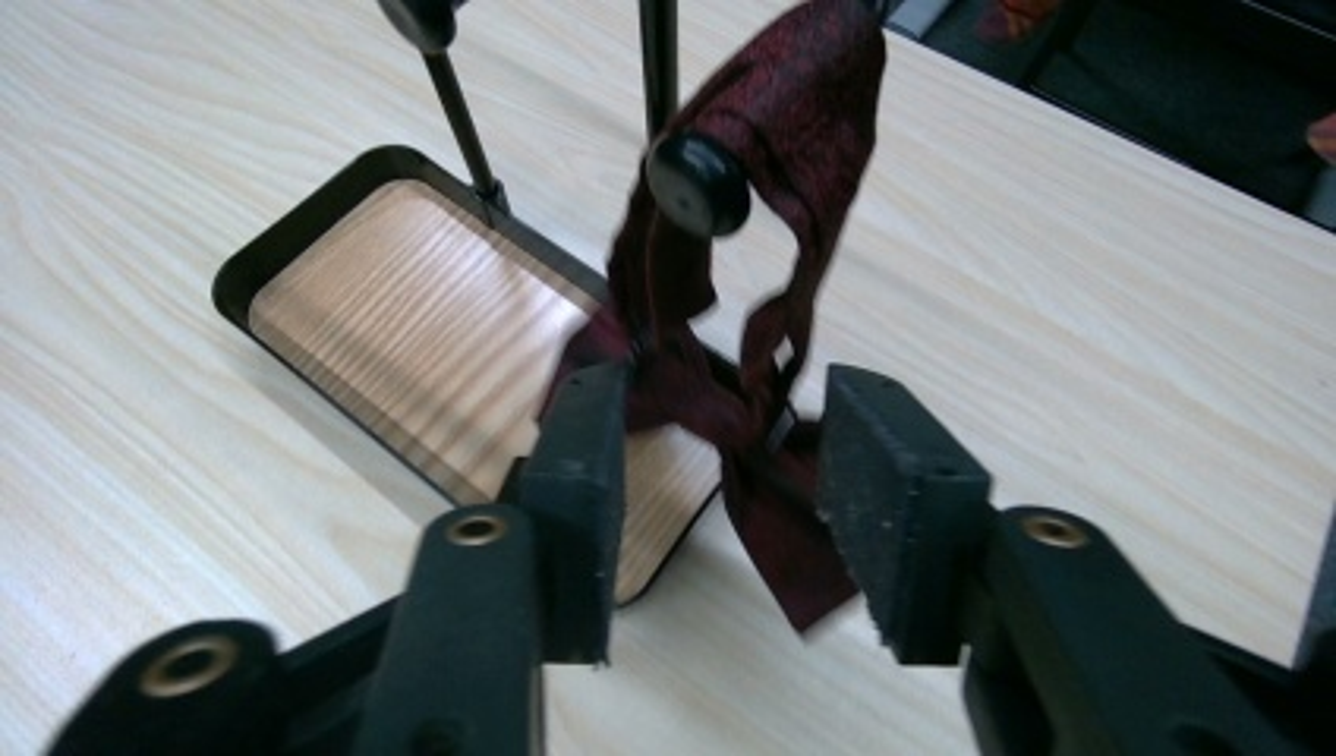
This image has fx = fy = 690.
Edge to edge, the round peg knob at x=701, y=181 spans 14 millimetres.
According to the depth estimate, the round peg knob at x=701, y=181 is 76 millimetres from the camera.
